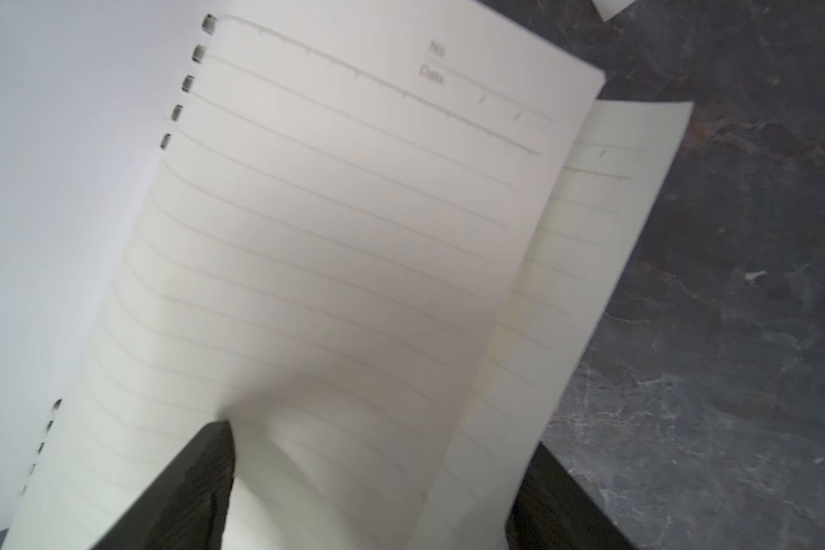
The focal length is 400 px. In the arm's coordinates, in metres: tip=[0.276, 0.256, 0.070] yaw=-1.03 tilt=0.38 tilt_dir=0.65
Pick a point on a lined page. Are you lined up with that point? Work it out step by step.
Lined page: at (377, 128)
Going straight down, the gripper lands at: (371, 356)
Gap right in the picture: about 0.003 m
Gap up in the picture: about 0.071 m
Picture right, in the arm's axes = (cos(yaw), sin(yaw)) = (cos(-1.03), sin(-1.03)) = (0.515, -0.857)
Picture up, in the arm's axes = (-sin(yaw), cos(yaw)) = (0.857, 0.515)
Move = gap right * picture right + gap up * picture up = 0.003 * (0.515, -0.857) + 0.071 * (0.857, 0.515) = (0.062, 0.034) m
Goal = tip + move = (0.276, 0.256) + (0.062, 0.034) = (0.338, 0.290) m
Distance to move = sqrt(0.062^2 + 0.034^2) = 0.071 m
Lined up (within 0.02 m)? 0.071 >= 0.02, so no
